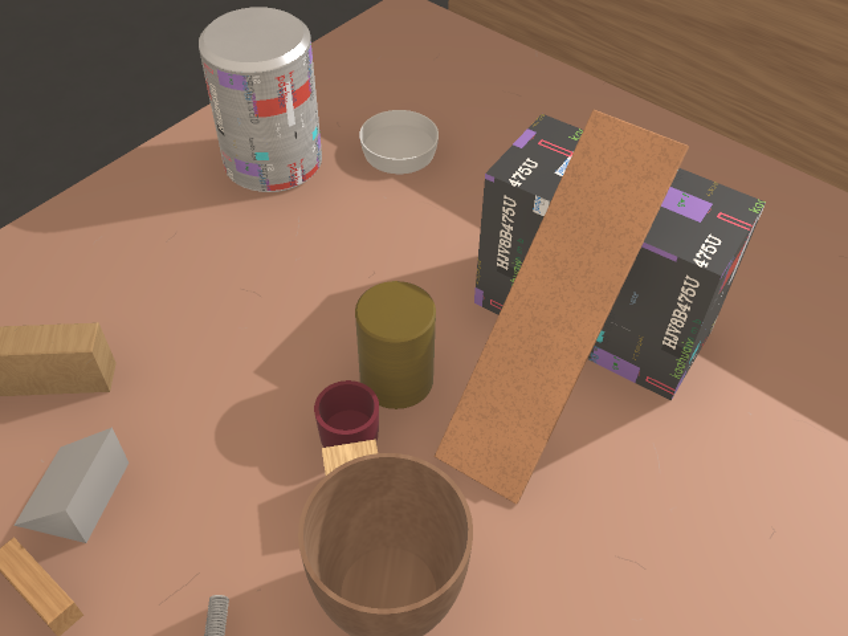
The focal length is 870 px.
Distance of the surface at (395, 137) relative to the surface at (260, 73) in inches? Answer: 6
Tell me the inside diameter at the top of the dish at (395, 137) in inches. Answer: 2
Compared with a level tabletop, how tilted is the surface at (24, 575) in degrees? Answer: 0
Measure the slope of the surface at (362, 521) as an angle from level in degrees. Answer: 75
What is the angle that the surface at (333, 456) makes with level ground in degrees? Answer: 0
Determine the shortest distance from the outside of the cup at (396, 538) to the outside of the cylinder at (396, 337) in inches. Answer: 3
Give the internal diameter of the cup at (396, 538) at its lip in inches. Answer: 3
